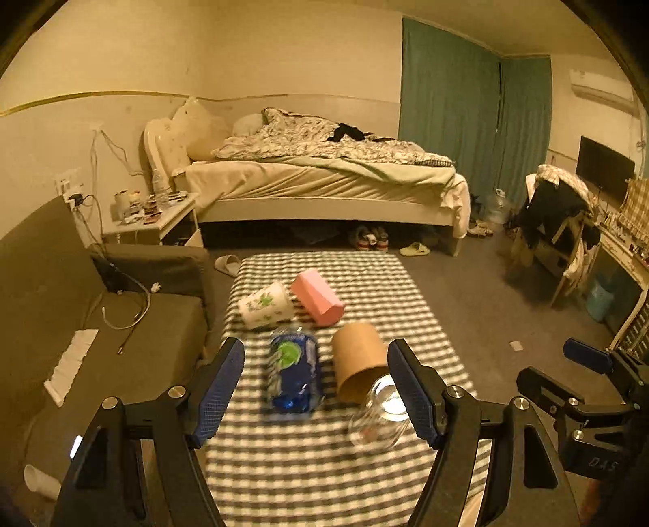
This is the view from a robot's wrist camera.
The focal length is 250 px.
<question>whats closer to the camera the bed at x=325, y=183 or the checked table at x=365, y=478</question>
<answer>The checked table.</answer>
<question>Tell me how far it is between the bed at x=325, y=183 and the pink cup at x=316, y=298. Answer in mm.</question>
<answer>1108 mm.</answer>
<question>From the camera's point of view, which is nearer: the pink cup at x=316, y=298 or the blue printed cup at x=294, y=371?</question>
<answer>The blue printed cup.</answer>
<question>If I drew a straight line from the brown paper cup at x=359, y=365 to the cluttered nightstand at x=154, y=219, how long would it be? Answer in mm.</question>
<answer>1064 mm.</answer>
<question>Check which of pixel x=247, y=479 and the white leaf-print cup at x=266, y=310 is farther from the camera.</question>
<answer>The white leaf-print cup at x=266, y=310.</answer>
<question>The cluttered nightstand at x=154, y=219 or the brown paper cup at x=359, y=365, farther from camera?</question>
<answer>The cluttered nightstand.</answer>
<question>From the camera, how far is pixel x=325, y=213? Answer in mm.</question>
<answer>1445 mm.</answer>
